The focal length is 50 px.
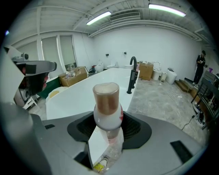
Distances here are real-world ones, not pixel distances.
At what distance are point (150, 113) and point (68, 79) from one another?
2270mm

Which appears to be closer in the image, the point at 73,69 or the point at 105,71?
the point at 105,71

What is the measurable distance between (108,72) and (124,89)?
1.839ft

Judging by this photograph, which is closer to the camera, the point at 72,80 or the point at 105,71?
the point at 105,71

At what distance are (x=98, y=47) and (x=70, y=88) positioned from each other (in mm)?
3732

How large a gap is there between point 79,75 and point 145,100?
2059mm

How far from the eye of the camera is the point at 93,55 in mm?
3425

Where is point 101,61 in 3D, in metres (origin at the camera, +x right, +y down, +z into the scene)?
(-0.545, -1.722, 3.262)

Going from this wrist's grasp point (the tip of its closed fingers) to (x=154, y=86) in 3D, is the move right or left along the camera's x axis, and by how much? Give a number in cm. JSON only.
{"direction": "right", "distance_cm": 157.2}

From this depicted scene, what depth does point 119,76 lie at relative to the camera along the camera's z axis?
4.223 feet

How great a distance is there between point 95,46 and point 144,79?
384.2 cm

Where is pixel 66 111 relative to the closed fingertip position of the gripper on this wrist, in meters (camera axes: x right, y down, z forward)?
(-0.593, 0.289, 0.453)

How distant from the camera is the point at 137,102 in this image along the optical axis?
1.038 metres

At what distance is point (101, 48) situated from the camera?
302.1cm

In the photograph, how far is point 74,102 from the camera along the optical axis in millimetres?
662

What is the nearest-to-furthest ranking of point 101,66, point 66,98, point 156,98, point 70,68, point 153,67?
point 66,98 < point 156,98 < point 153,67 < point 70,68 < point 101,66

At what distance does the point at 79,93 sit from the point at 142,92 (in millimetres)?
1481

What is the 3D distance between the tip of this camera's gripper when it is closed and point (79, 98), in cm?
78.1

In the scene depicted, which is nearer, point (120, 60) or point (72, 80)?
point (72, 80)

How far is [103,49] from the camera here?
2975 mm

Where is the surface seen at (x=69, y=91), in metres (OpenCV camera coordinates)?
(-0.552, 0.068, 0.597)

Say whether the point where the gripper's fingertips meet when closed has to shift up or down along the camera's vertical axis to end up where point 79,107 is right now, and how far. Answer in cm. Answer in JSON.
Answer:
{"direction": "down", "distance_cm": 27.6}

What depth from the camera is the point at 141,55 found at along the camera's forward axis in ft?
7.043

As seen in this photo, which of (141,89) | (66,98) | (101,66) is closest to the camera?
(66,98)

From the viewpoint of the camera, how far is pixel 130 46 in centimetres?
219.3

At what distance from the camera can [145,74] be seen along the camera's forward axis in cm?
179.6

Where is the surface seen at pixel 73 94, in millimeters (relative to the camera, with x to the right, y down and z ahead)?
(-520, 105, 645)
